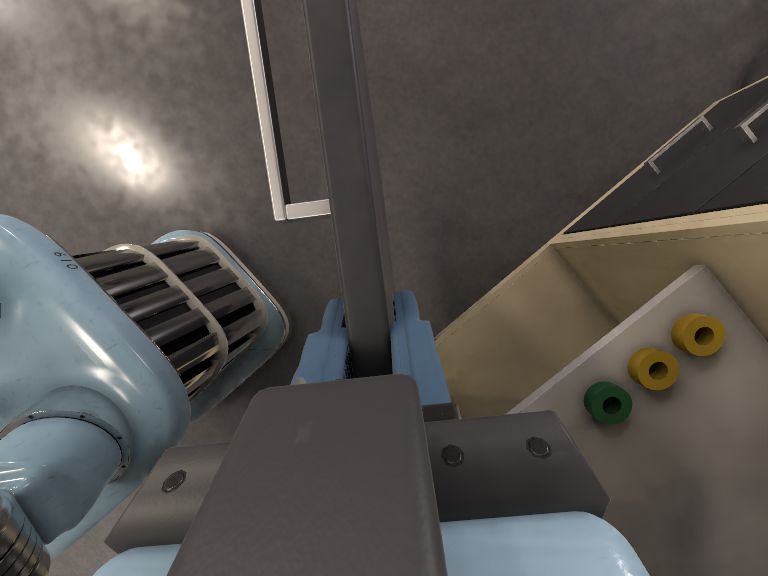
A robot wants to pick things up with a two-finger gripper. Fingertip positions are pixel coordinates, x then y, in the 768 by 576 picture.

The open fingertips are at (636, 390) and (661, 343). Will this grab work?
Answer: Yes

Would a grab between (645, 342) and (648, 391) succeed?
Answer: Yes

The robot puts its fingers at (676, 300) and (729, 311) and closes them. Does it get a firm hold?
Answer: No

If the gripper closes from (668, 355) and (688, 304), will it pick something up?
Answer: No

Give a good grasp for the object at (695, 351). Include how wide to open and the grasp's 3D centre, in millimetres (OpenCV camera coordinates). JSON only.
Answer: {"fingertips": [[684, 359], [702, 307]], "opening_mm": 82, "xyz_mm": [466, 68, 441]}

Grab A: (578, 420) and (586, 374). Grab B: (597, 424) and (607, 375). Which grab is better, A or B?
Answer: B

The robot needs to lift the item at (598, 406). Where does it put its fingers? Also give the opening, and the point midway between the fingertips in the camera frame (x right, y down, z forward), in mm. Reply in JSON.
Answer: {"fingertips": [[588, 421], [621, 379]], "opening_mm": 81, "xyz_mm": [343, 175, 455]}

